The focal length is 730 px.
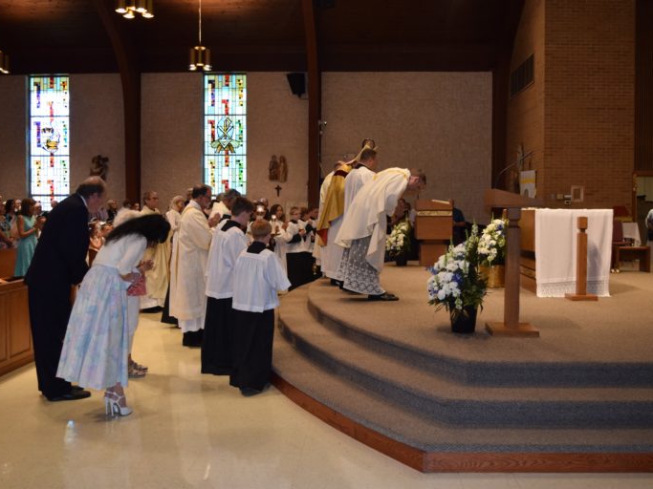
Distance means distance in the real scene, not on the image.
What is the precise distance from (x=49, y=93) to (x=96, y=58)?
4.77 ft

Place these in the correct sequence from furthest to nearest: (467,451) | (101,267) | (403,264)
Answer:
(403,264) > (101,267) > (467,451)

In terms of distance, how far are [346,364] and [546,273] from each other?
10.0 feet

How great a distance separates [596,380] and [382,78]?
12.5 meters

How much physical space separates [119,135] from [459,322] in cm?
1311

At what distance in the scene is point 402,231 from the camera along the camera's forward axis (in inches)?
428

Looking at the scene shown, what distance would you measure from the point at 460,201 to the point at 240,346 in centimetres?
1122

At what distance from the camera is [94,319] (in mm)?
4816

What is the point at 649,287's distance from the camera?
8.46 m

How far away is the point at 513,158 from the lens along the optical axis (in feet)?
49.5

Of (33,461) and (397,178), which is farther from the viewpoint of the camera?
(397,178)

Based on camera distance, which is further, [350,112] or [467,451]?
[350,112]

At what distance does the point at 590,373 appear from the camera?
4462 millimetres

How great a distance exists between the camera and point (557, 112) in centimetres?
1243

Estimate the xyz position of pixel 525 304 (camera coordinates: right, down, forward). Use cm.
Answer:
(192, 58, 697)

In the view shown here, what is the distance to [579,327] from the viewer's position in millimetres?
5688

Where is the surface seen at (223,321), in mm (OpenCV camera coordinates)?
(-873, 652, 6177)

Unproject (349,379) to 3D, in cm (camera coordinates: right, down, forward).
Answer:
(17, 98, 527)

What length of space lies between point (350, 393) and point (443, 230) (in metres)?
5.67

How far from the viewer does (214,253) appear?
606 cm

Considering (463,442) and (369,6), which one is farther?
(369,6)

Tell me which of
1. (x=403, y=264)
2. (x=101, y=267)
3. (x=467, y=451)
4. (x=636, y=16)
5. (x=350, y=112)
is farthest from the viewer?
(x=350, y=112)

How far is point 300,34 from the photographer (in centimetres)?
1576
